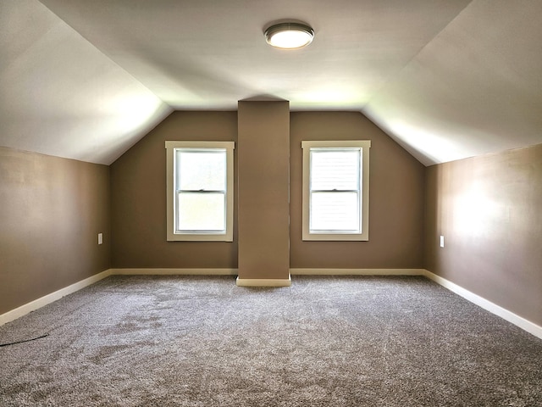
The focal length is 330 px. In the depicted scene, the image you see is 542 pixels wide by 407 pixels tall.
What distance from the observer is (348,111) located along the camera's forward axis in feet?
15.1

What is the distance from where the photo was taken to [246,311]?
312 centimetres

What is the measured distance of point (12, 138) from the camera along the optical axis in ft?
9.18

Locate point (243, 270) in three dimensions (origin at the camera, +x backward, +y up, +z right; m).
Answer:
(-4.05, -0.83, -0.34)

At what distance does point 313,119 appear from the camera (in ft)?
15.1

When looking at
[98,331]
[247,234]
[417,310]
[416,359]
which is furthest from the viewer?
[247,234]

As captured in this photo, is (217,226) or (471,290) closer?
(471,290)

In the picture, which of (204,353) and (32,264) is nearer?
(204,353)

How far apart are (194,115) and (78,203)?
186 cm

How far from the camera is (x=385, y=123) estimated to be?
427 centimetres

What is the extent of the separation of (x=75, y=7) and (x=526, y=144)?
3.50m

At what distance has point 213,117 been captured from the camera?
4.59m

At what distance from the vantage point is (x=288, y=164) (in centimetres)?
404

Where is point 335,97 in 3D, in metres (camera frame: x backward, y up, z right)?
(-3.98, 1.28, 0.78)

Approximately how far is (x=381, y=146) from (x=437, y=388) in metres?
3.36

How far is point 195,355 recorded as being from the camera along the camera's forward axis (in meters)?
2.25

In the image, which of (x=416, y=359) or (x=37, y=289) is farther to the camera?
(x=37, y=289)

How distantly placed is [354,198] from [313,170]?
0.71m

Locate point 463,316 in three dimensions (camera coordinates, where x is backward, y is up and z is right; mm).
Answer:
(-3002, -1033, 1761)

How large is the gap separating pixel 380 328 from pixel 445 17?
7.65 feet

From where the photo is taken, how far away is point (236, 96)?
3.86 meters

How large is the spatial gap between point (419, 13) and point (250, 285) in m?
3.17

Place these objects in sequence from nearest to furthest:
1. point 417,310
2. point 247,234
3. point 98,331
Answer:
point 98,331 → point 417,310 → point 247,234
